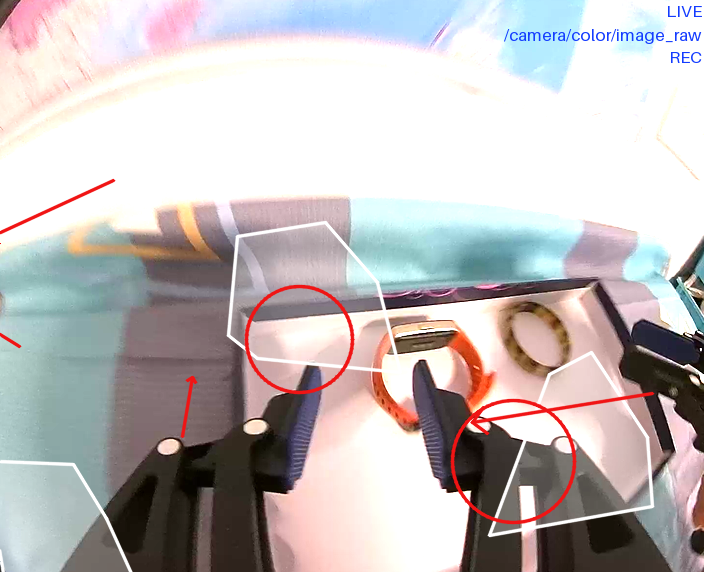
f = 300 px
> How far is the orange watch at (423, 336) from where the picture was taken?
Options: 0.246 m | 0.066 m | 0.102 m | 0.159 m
0.159 m
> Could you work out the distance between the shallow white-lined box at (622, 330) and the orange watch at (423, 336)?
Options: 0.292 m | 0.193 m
0.193 m
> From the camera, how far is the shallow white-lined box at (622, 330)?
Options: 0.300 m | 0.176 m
0.176 m
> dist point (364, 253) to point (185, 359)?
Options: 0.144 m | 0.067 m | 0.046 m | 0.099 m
0.144 m
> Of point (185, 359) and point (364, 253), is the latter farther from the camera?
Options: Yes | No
Yes
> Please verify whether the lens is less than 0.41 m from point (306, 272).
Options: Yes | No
Yes
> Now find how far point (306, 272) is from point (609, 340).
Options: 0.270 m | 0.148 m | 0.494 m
0.270 m
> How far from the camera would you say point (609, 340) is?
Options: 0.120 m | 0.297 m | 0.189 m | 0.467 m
0.189 m
